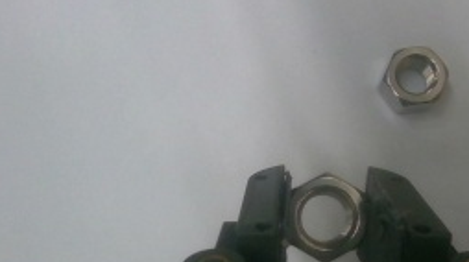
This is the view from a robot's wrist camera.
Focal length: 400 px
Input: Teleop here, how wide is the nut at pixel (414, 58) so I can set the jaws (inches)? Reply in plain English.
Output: The physical width of the nut at pixel (414, 58) comes out to 0.8in.
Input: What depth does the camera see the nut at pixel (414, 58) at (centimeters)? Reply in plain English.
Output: The nut at pixel (414, 58) appears at a camera distance of 14.3cm.
